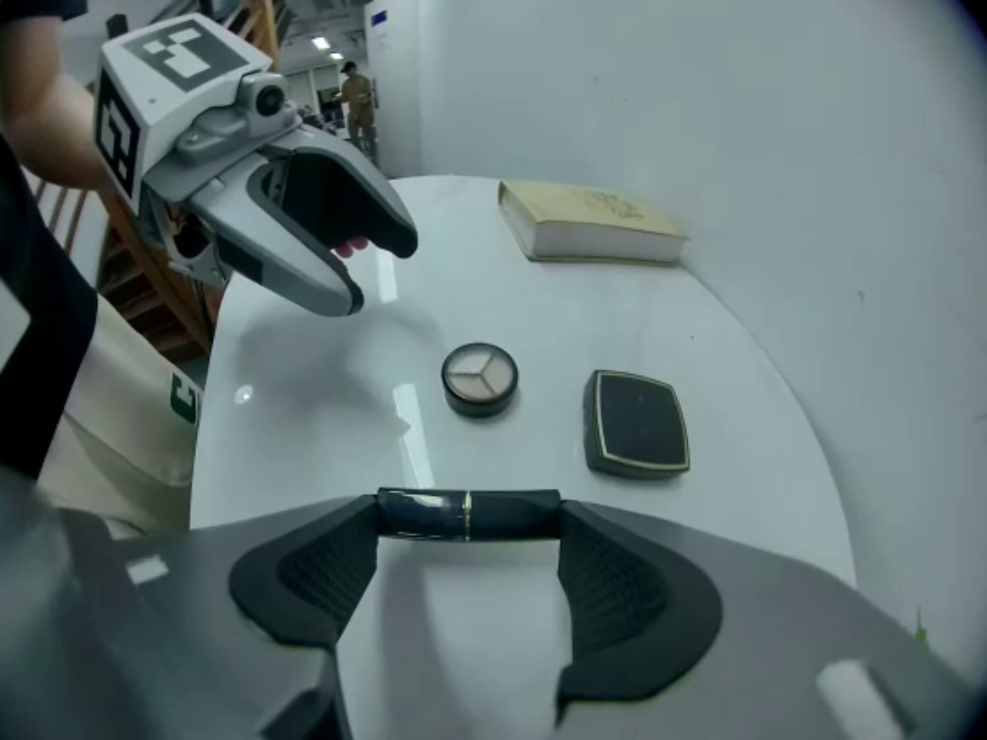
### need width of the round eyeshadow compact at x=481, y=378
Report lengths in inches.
Roughly 1.8in.

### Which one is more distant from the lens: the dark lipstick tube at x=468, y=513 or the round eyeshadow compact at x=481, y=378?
The round eyeshadow compact, it's more distant.

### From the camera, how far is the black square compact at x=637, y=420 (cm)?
Around 15.2cm.

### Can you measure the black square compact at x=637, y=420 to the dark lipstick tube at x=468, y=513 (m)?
It's about 0.122m.

